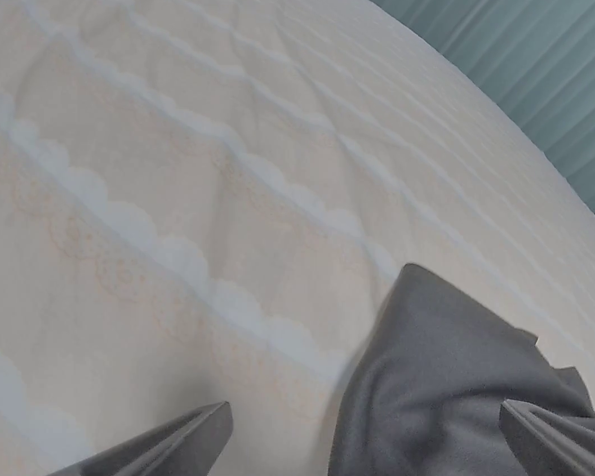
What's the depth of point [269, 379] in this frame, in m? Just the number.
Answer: 0.105
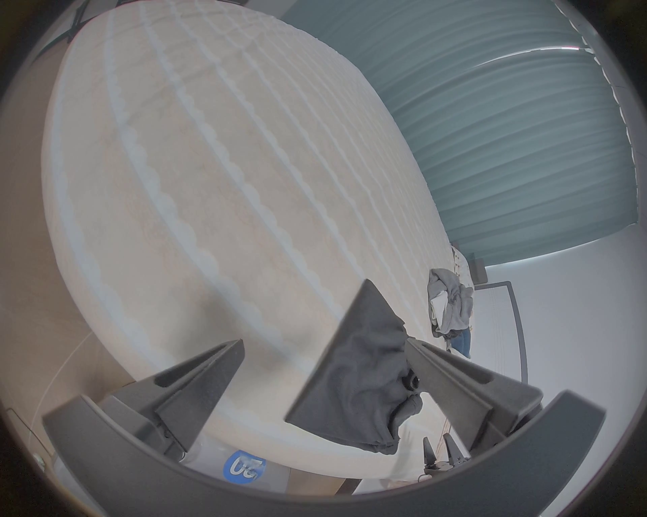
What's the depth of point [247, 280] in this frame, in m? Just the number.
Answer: 0.148
